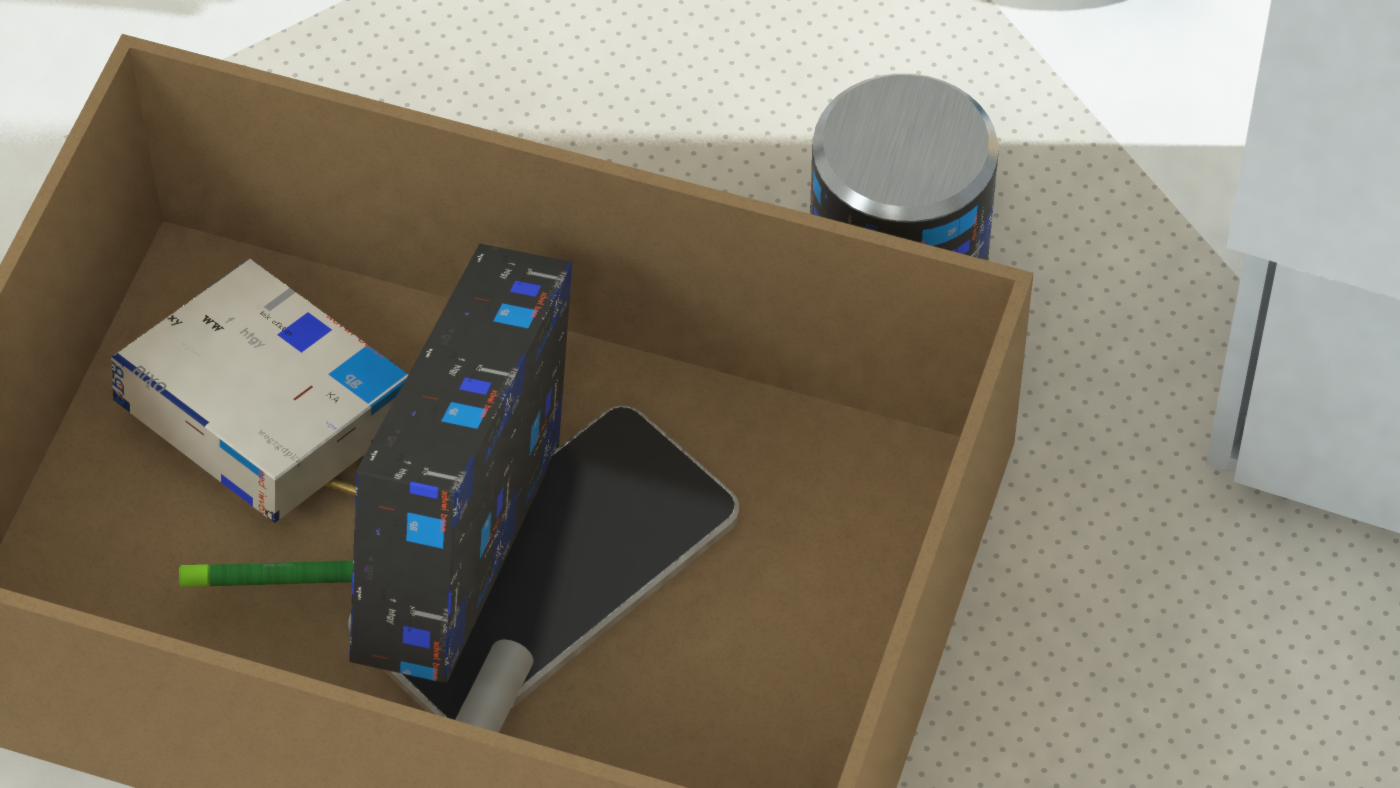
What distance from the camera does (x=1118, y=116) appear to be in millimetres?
1732

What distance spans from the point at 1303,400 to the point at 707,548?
0.245m

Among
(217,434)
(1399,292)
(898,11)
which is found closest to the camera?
(1399,292)

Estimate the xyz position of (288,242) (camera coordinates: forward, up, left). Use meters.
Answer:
(1.680, 0.064, 0.173)

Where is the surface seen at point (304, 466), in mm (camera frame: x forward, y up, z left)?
(1588, -29, 157)

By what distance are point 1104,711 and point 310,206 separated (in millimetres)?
388

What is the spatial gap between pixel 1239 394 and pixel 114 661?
0.455 meters

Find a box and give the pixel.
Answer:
[258,388]

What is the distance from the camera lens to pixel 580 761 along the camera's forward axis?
55.86 inches

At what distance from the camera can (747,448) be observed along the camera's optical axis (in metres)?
1.633

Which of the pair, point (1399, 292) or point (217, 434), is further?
point (217, 434)

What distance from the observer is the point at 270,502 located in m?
1.587

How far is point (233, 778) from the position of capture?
151.4cm

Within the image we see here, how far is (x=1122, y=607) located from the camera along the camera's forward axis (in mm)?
1593

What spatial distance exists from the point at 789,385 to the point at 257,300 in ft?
0.726

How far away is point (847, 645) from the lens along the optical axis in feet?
5.185

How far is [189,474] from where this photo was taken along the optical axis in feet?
5.336

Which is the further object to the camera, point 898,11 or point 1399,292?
point 898,11
